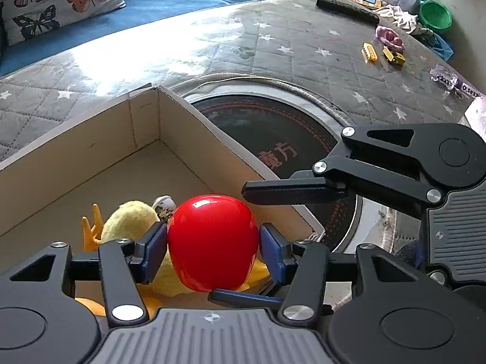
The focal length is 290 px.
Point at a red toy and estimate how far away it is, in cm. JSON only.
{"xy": [212, 230], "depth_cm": 14.0}
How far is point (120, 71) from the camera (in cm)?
38.7
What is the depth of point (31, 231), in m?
0.23
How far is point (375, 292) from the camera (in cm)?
6.0
